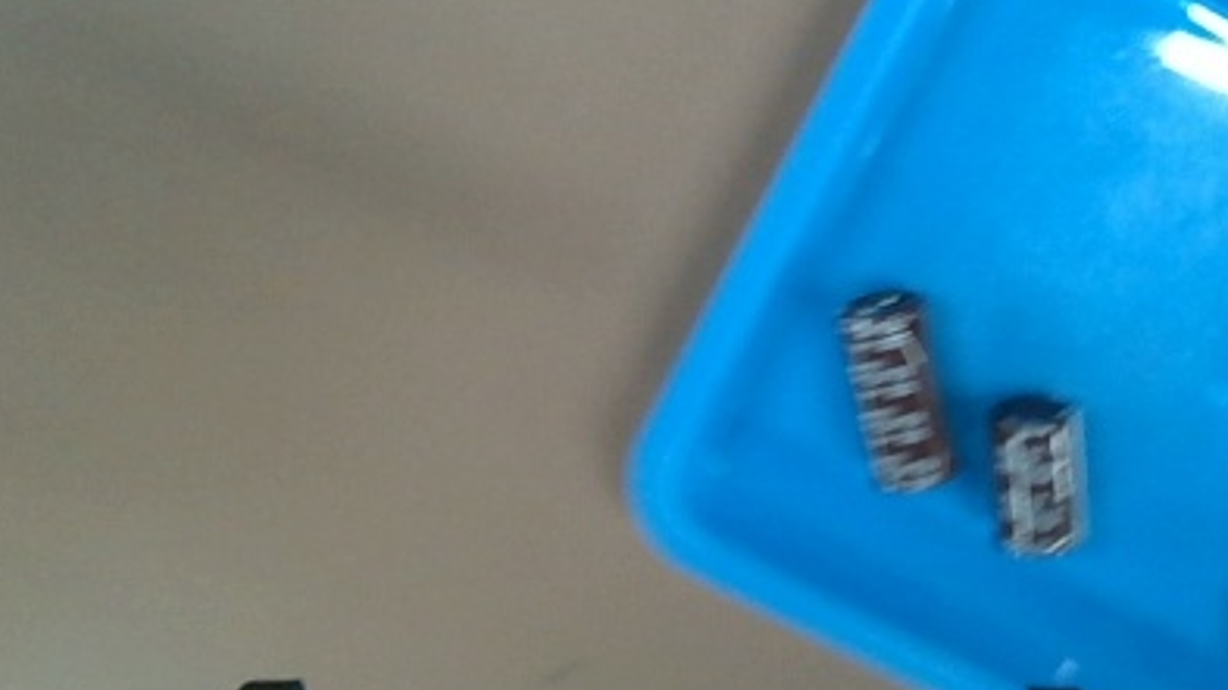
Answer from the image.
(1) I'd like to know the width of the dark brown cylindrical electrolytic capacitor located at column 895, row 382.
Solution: Approximately 0.025 m.
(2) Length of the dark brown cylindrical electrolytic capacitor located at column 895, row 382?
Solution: Approximately 0.063 m.
